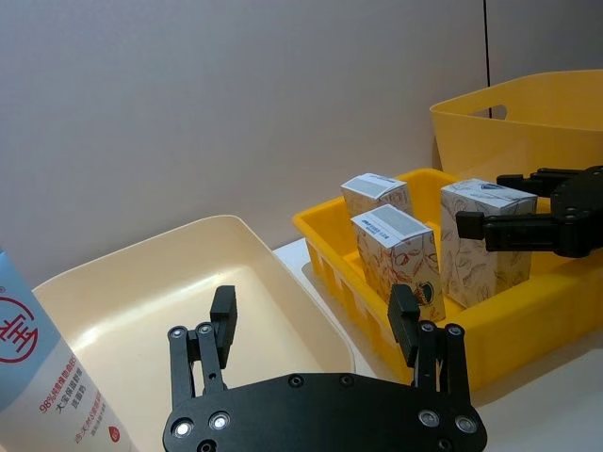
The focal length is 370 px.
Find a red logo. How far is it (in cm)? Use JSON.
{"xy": [17, 329], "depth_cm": 20.1}
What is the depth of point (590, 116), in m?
0.502
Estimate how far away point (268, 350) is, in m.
0.334
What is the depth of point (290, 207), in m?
0.512
